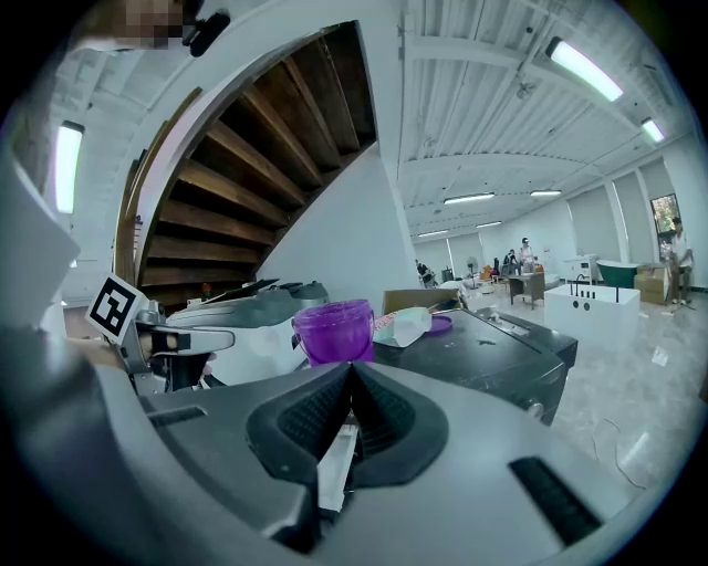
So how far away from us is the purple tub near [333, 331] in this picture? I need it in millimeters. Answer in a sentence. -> I'd say 279 mm.
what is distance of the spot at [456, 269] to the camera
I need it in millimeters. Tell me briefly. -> 3942 mm from the camera.
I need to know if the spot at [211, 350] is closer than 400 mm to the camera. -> yes
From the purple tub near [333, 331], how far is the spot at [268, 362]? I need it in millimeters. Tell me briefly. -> Around 390 mm, point to point.
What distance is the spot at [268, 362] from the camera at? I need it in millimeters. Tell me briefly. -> Roughly 499 mm from the viewpoint.
